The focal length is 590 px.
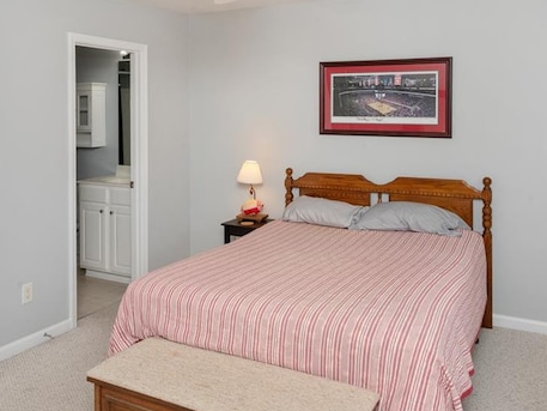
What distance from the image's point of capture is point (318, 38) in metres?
4.61

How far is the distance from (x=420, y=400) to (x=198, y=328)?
99cm

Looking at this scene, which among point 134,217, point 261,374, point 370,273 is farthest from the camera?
point 134,217

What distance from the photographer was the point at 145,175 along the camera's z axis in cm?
475

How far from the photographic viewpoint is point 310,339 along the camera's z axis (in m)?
2.39

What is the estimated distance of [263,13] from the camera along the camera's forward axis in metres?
4.81

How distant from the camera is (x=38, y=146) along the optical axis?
12.3 ft

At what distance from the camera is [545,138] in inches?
155

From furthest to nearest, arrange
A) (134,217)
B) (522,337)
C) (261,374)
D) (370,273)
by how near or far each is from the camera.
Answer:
(134,217) > (522,337) > (370,273) > (261,374)

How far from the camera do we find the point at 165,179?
500 cm

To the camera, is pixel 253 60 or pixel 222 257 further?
pixel 253 60

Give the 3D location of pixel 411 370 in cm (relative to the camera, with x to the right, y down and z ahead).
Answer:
(50, 60, 220)

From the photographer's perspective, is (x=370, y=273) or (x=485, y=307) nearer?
(x=370, y=273)

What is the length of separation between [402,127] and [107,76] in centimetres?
321

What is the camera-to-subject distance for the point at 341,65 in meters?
4.52

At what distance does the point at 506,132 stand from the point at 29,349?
344 centimetres

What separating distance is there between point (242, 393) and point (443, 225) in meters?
2.19

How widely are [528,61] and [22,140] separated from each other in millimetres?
3287

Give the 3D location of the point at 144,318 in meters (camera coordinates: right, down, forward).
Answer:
(-0.61, 0.53, 2.80)

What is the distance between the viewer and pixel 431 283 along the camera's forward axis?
285cm

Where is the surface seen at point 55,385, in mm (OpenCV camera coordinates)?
(-1189, 980, 3225)

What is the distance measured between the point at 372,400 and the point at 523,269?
2377 mm

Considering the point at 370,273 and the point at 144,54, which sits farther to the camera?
the point at 144,54
